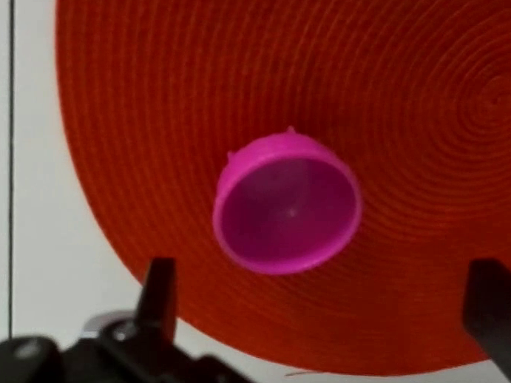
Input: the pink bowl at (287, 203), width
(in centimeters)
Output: 5.9cm
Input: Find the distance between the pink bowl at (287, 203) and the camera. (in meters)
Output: 0.235m
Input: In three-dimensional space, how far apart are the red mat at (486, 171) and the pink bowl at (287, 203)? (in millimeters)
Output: 98mm
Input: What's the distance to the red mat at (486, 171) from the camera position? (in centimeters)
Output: 25.3cm
